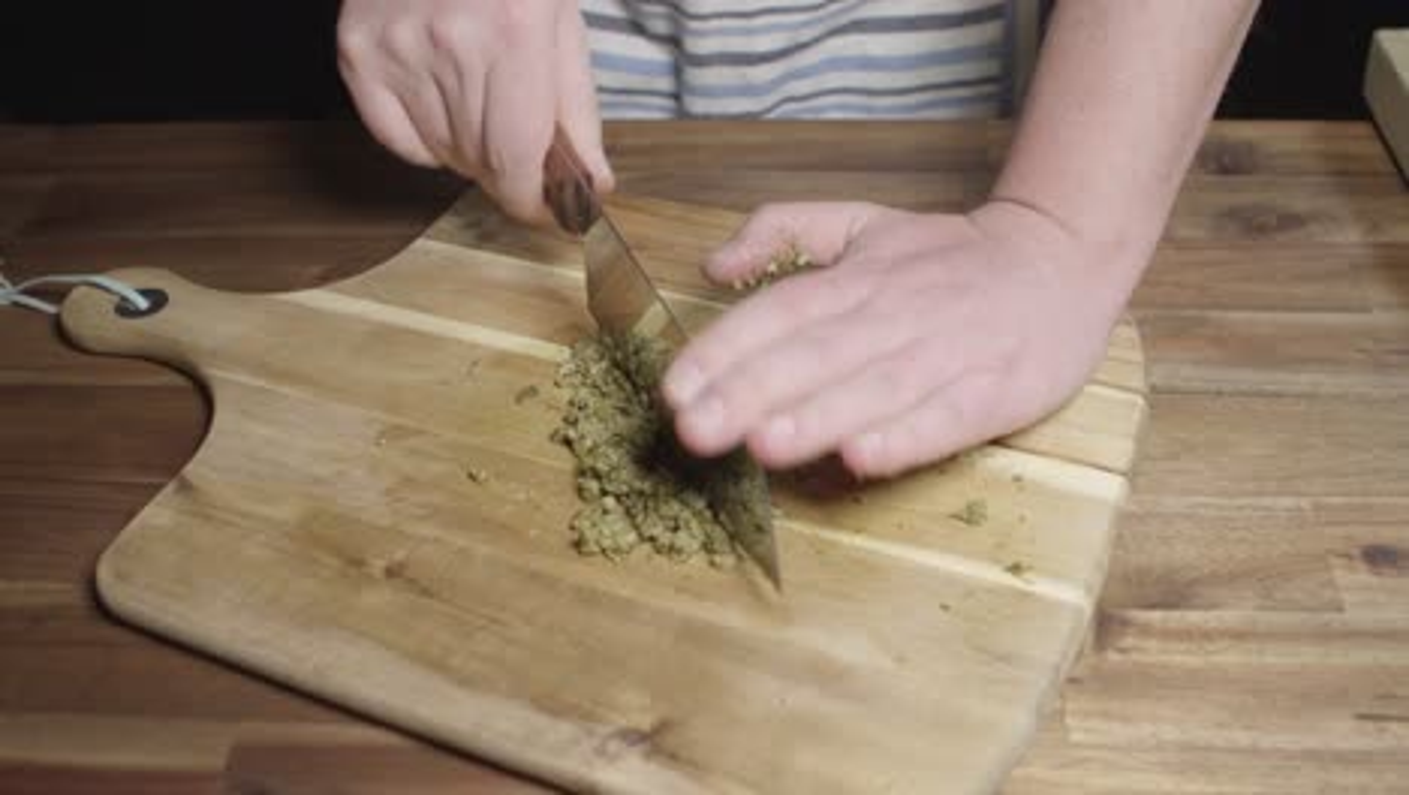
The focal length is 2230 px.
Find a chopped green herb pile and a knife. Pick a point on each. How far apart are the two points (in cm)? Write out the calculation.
Chopped green herb pile: pixel (636, 459), depth ≈ 86.5 cm
Knife: pixel (651, 317), depth ≈ 91.0 cm
Offset across the image ≈ 5.7 cm
Depth offset = 91.0 − 86.5 = 4.5 cm
Distance = √(offset across the image² + depth offset²) = √(5.7² + 4.5²) = 7.3 cm
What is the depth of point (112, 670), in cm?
85.2
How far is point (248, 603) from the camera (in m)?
0.850
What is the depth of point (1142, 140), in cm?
90.3
